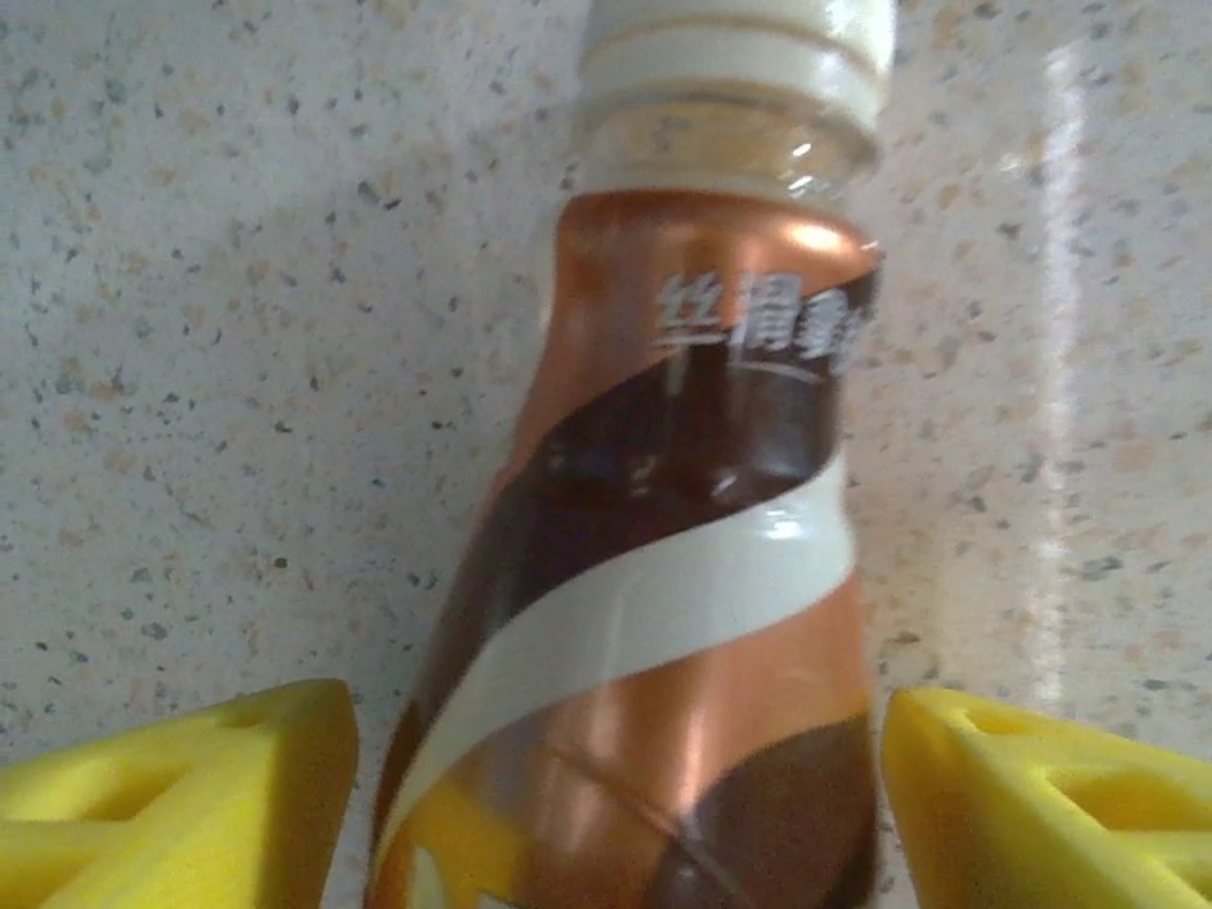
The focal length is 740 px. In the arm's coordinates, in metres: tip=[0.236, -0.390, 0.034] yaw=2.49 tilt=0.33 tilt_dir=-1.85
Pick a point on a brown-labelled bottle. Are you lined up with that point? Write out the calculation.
Brown-labelled bottle: pixel (633, 730)
Spot straight below the gripper: (615, 724)
Gap right in the picture ≈ 0.006 m
Gap up in the picture ≈ 0.017 m
Picture right, in the arm's axes = (cos(yaw), sin(yaw)) = (cos(2.49), sin(2.49)) = (-0.795, 0.606)
Picture up, in the arm's axes = (-sin(yaw), cos(yaw)) = (-0.606, -0.795)
Move = gap right · picture right + gap up · picture up = 0.006 · (-0.795, 0.606) + 0.017 · (-0.606, -0.795) = (-0.015, -0.010) m
Goal = tip + move = (0.236, -0.390) + (-0.015, -0.010) = (0.221, -0.400) m
Length of the move = √((-0.015)² + (-0.010)²) = 0.018 m
Lined up (within 0.02 m)? 0.018 < 0.02, so yes
